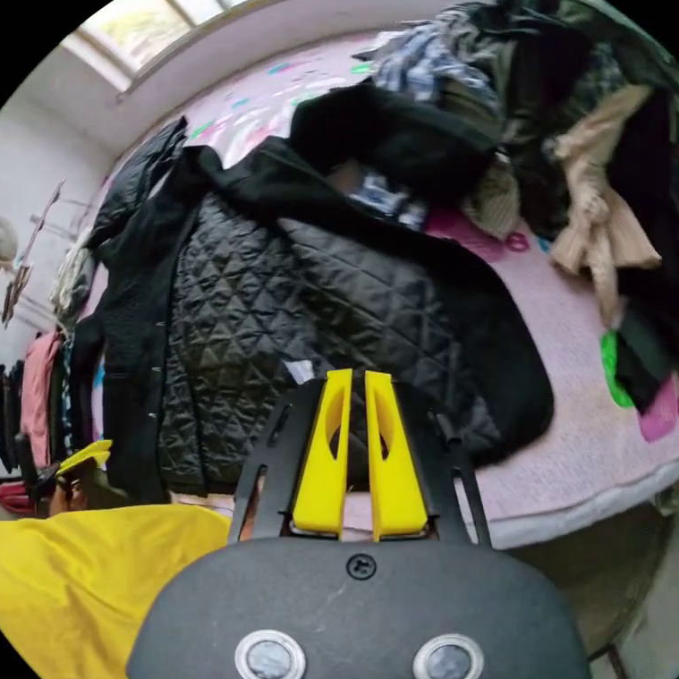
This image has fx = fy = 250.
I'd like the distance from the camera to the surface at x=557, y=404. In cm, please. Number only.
27.4
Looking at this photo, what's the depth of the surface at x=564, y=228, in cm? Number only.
30.8
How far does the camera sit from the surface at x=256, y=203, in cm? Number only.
42.5
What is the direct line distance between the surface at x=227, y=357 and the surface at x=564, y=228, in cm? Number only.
62.1
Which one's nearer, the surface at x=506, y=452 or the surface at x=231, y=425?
surface at x=506, y=452
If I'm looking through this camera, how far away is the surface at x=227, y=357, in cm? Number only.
39.6
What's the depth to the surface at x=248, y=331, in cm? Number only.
39.7
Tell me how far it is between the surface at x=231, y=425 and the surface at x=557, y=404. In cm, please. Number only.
52.0
